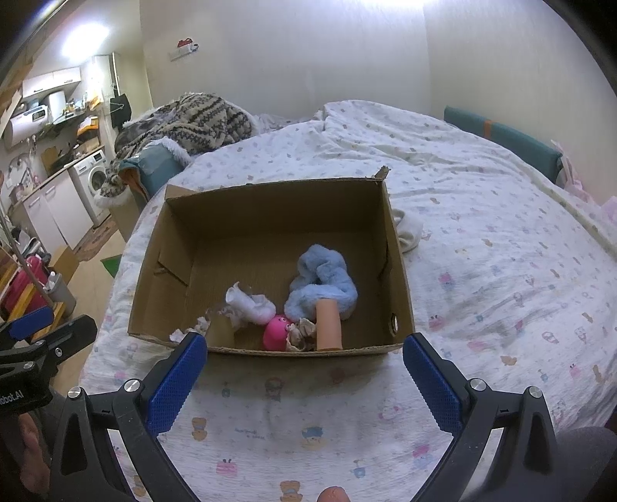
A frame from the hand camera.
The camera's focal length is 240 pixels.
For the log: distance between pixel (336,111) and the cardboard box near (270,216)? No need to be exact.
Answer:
approximately 1.22 m
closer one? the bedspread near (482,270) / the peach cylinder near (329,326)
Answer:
the peach cylinder
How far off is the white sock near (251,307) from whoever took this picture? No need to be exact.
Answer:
approximately 0.25 m
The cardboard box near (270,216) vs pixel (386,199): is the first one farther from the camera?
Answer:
yes
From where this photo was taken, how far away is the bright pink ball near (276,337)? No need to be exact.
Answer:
approximately 0.24 m
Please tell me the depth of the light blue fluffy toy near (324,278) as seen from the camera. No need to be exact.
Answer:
approximately 0.26 m
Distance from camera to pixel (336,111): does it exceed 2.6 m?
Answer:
no
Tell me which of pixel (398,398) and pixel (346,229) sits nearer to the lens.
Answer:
pixel (398,398)
